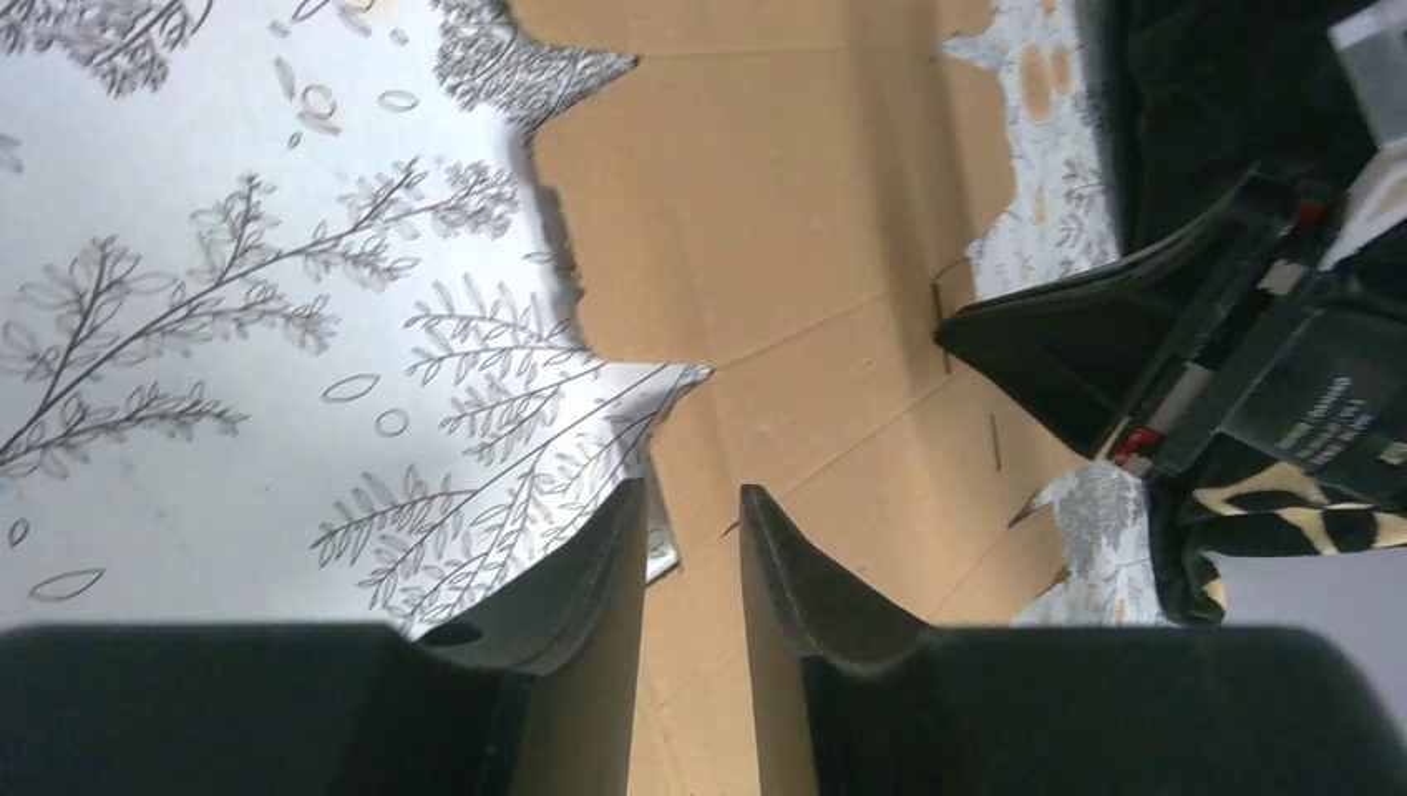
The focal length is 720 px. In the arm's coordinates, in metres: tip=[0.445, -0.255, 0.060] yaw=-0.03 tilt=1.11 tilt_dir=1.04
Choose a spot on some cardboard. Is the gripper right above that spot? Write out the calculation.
Cardboard: at (778, 173)
Where the gripper would land: (565, 482)
Error right in the picture ~ 0.077 m
Error up in the picture ~ 0.099 m
Picture right, in the arm's axes = (cos(yaw), sin(yaw)) = (cos(-0.03), sin(-0.03)) = (1.000, -0.030)
Picture up, in the arm's axes = (-sin(yaw), cos(yaw)) = (0.030, 1.000)
Move = error right * picture right + error up * picture up = 0.077 * (1.000, -0.030) + 0.099 * (0.030, 1.000) = (0.080, 0.097) m
Target = tip + move = (0.445, -0.255) + (0.080, 0.097) = (0.525, -0.158) m
Distance to move = sqrt(0.080**2 + 0.097**2) = 0.126 m
Lined up (within 0.02 m)? 0.126 >= 0.02, so no
